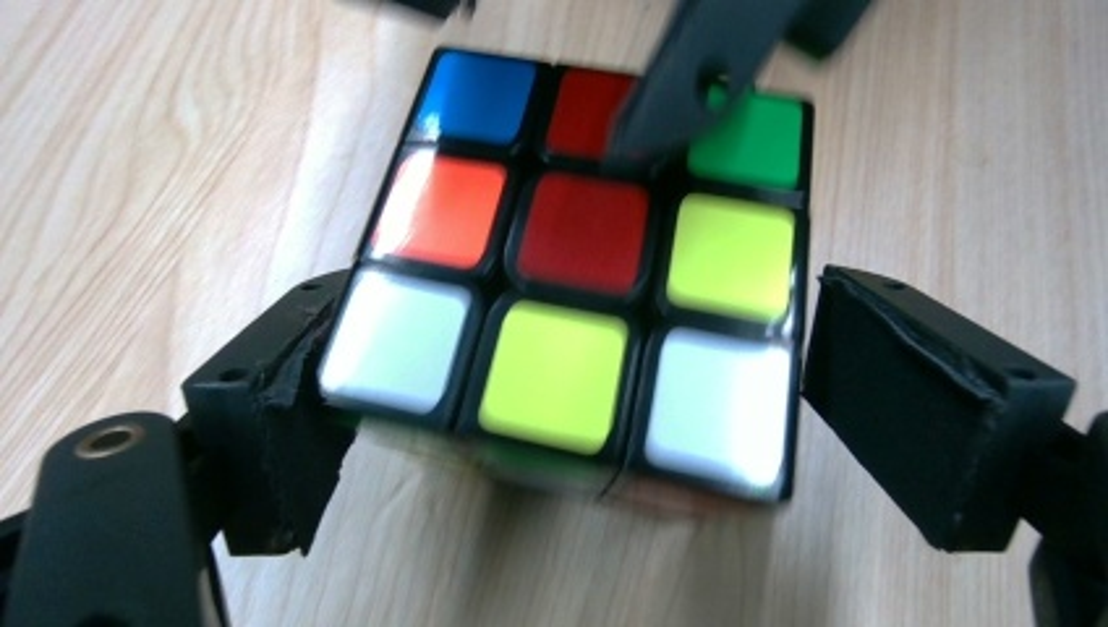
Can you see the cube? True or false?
True

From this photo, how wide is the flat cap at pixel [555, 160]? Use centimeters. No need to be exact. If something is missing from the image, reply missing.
missing

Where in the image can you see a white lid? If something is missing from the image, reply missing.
missing

